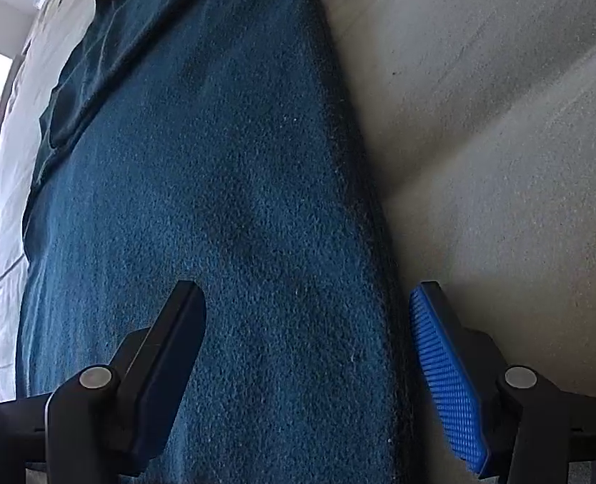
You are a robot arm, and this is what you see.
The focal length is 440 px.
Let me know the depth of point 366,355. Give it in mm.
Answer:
~138mm
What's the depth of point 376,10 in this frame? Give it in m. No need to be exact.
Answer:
~0.18m
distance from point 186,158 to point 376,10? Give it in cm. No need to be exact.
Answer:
~13cm
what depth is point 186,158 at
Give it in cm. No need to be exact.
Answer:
~25cm
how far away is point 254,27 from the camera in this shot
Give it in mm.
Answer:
~234mm
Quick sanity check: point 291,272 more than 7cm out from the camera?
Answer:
Yes
